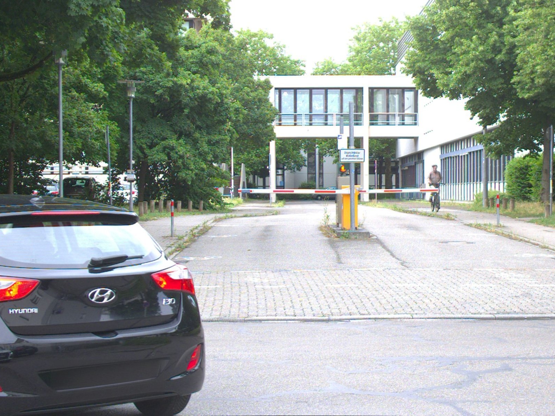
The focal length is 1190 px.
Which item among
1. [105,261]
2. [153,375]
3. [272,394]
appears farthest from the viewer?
[272,394]

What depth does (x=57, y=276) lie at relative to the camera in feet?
21.5

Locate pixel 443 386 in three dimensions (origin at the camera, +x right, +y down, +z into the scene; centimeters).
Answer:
(127, 136, 909)

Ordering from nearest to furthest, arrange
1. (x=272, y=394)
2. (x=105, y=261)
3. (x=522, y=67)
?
(x=105, y=261), (x=272, y=394), (x=522, y=67)

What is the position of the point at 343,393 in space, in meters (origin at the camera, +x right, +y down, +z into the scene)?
(0.48, 1.35, 8.65)

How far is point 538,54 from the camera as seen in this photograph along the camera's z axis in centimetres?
3658

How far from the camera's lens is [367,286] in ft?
56.8

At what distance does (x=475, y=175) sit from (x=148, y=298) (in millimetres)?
67300

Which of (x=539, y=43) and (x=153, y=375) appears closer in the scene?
(x=153, y=375)

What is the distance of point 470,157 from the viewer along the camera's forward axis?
243 ft

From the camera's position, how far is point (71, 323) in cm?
642

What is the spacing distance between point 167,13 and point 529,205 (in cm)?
2128

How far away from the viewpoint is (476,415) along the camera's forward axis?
26.3 ft

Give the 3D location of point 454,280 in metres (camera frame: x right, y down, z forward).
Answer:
(2.72, 1.11, 18.19)

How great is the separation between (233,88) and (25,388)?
44095mm

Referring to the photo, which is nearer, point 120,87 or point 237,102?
point 120,87

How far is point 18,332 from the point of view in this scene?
6278mm

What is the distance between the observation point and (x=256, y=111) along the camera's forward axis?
5006cm

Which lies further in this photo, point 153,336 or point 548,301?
point 548,301

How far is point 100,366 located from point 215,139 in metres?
42.0

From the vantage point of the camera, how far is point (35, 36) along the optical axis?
3046cm

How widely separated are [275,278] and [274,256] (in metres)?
4.09

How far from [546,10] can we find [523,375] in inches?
1026
